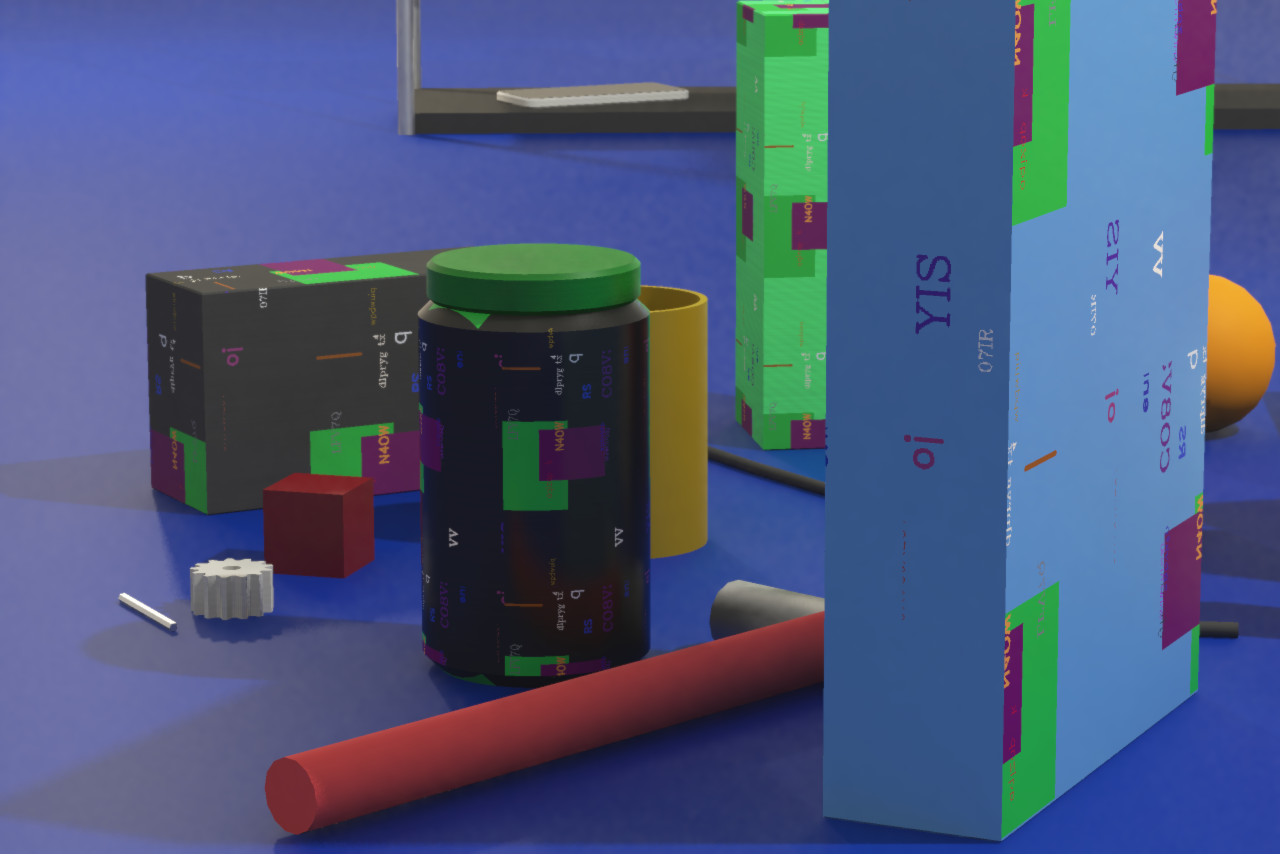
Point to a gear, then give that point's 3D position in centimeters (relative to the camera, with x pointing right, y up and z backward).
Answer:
[231, 589], at (-15.9, -6.3, -146.8)

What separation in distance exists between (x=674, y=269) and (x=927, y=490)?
3.823 ft

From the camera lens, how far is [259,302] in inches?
64.70

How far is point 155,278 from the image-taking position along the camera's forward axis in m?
1.675

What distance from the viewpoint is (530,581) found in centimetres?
135.3

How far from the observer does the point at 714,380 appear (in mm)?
1963

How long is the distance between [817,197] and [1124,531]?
1.715ft

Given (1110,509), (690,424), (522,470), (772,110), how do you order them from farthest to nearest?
(772,110)
(690,424)
(522,470)
(1110,509)

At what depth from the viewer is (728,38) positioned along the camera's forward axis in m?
3.815

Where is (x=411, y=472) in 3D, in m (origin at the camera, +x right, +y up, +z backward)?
(-0.103, -0.020, -1.694)

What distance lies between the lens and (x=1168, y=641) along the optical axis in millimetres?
1321

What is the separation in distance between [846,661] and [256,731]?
23.2 centimetres

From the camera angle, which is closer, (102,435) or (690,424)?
(690,424)

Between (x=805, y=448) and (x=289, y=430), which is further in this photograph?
(x=805, y=448)

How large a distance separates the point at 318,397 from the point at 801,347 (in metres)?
0.246

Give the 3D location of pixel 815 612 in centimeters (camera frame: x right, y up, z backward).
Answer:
(6.4, -6.8, -137.8)

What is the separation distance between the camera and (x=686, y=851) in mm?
1176

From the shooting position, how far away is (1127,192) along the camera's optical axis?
1240 millimetres
